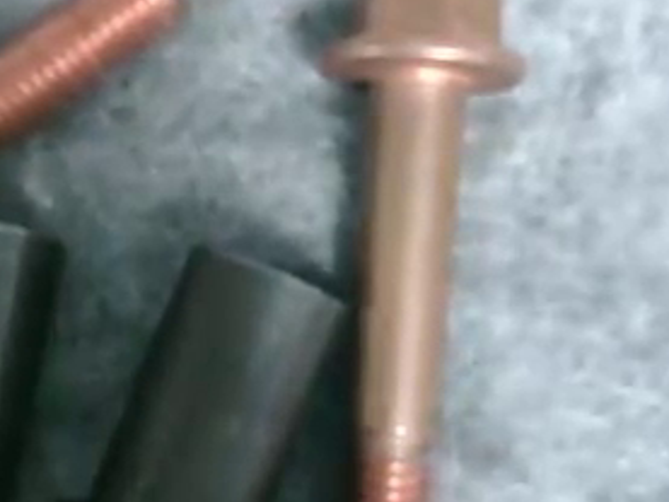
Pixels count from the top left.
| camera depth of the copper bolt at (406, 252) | 11 cm. |
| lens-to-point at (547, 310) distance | 12 cm. |
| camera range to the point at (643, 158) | 12 cm. |
